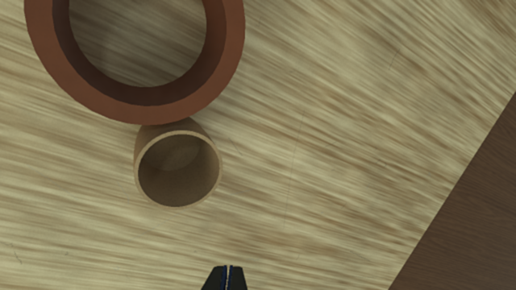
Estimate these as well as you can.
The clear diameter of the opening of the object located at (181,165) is 4.4 cm.
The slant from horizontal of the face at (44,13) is 0°.
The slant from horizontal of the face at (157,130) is 89°.
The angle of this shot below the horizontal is 60°.
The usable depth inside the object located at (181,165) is 4.5 cm.
